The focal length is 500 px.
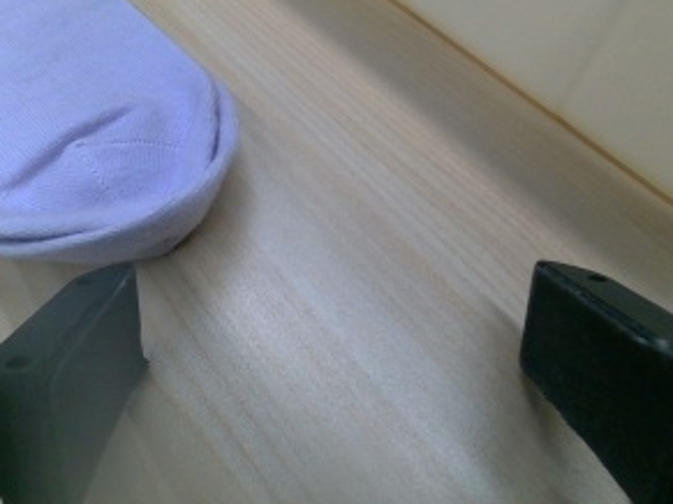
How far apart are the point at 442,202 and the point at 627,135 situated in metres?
0.043

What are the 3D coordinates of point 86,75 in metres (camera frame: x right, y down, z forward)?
(-0.068, -0.048, 0.131)

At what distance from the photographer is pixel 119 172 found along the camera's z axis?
0.372 feet

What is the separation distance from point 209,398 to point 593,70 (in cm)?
11.0

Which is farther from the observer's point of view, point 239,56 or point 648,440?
point 239,56

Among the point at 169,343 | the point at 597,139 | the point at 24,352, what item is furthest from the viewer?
the point at 597,139

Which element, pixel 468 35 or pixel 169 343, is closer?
pixel 169 343

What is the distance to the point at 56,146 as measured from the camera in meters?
0.117

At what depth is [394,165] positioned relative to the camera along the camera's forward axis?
0.130 m

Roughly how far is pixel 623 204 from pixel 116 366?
0.118 m

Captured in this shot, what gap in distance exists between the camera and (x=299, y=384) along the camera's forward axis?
0.330 feet

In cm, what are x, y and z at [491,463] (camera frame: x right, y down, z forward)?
(2.9, 3.9, 9.6)

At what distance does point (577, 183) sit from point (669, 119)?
2.3cm

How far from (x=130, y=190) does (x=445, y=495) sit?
91mm

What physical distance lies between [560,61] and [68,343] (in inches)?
4.73

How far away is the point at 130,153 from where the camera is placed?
116mm

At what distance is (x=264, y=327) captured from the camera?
0.348 feet

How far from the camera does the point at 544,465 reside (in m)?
0.096

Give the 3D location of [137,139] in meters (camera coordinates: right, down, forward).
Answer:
(-0.048, -0.027, 0.118)

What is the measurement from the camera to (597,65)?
0.383ft

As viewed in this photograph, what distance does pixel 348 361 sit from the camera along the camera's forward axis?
104mm

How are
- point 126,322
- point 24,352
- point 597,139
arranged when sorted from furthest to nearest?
point 597,139
point 126,322
point 24,352

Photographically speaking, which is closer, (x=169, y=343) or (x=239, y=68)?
(x=169, y=343)
